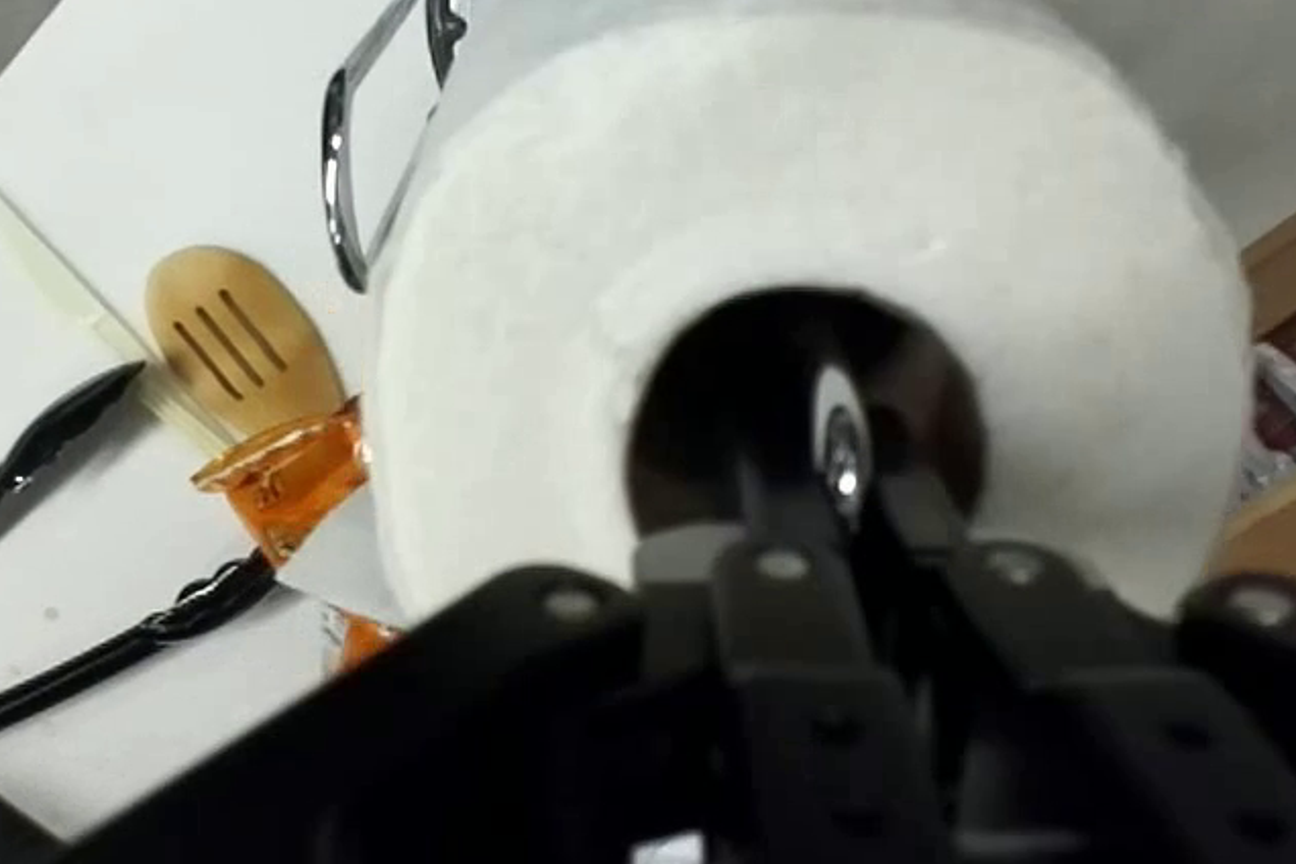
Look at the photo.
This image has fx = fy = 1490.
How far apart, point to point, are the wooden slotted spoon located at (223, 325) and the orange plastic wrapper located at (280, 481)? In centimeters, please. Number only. 8.1
